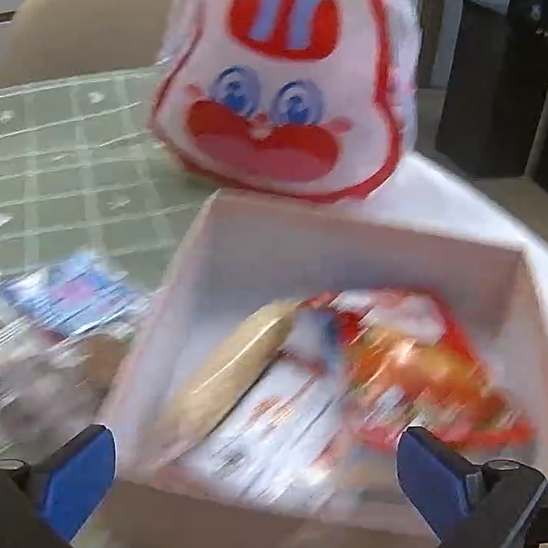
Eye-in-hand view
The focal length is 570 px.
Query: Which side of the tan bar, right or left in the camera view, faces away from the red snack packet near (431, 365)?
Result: left
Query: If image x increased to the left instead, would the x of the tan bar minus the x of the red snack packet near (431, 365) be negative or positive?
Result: positive
